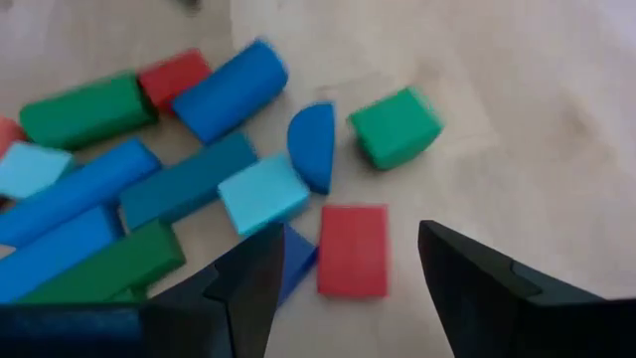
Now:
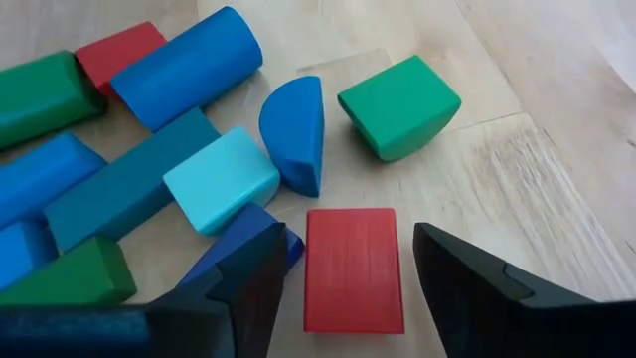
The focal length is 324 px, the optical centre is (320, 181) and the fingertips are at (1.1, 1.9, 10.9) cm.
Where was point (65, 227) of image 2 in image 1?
[133, 212]
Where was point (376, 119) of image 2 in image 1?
[376, 138]
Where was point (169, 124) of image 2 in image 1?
[220, 141]
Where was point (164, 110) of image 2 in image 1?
[213, 128]
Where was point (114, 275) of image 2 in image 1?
[171, 249]
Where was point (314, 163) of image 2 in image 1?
[327, 173]
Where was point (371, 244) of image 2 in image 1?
[369, 232]
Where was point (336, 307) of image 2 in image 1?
[341, 277]
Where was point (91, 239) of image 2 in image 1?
[154, 221]
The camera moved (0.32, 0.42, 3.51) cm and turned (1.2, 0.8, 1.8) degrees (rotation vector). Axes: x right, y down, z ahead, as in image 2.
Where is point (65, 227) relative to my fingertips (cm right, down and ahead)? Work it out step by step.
Same point in image 1: (133, 212)
Lens distortion: small
Corrected for the turn = (133, 212) rotated by (-1.2, -0.8, -1.8) degrees = (128, 225)
Parallax in x = 128 − 65 = 63 px
Pixels from centre = 128 − 320 = -192 px
Depth = (focal length × move right − pixels from centre × move ahead) / parallax = (324 × 0.32 − (-192) × 3.51) / 63 = (103.68 − (-673.92)) / 63 = 777.6 / 63 = 12.3 cm
Right of the camera = (x − centre x) × depth / focal length = (65 − 320) × 12.3 / 324 = -9.7 cm
Down from the camera = (y − centre y) × depth / focal length = (227 − 181) × 12.3 / 324 = 1.7 cm
From the fingertips = (right, down, depth) − fingertips = (-9.7, 1.7, 12.3) − (1.1, 1.9, 10.9) = (-10.8, -0.2, 1.4) cm
Between the fingers? no
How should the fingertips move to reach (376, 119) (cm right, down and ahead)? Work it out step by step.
Same point in image 1: (376, 138)
Lens distortion: small
Corrected for the turn = (376, 138) rotated by (-1.2, -0.8, -1.8) degrees = (370, 143)
Parallax in y = 143 − 119 = 24 px
Pixels from centre = 143 − 181 = -38 px
Depth = (focal length × move down − pixels from centre × move ahead) / parallax = (324 × 0.42 − (-38) × 3.51) / 24 = (136.08 − (-133.38)) / 24 = 269.46 / 24 = 11.2 cm
Right of the camera = (x − centre x) × depth / focal length = (376 − 320) × 11.2 / 324 = 1.9 cm
Down from the camera = (y − centre y) × depth / focal length = (119 − 181) × 11.2 / 324 = -2.1 cm
From the fingertips = (right, down, depth) − fingertips = (1.9, -2.1, 11.2) − (1.1, 1.9, 10.9) = (0.8, -4.0, 0.3) cm
Between the fingers? no
